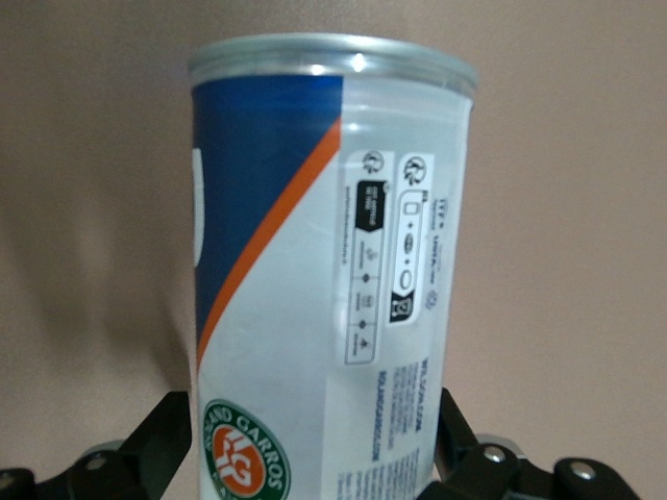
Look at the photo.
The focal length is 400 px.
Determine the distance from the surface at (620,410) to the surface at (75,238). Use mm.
roughly 253 millimeters
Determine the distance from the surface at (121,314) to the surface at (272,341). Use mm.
roughly 88 millimeters
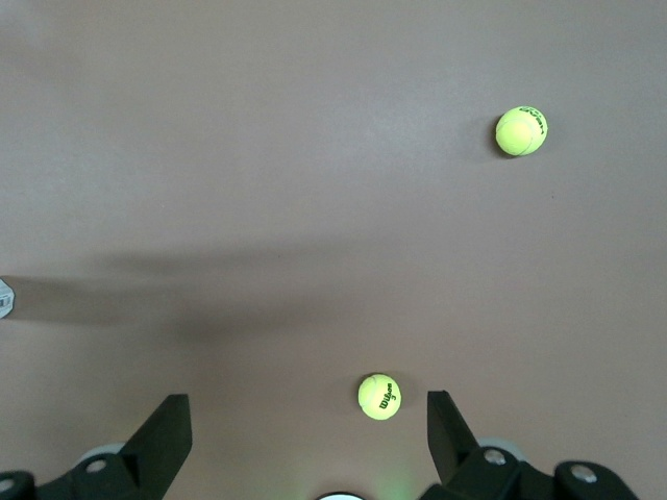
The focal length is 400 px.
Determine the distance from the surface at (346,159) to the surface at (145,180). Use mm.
roughly 316 millimeters
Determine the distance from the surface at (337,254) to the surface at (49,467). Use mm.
roughly 660 millimeters
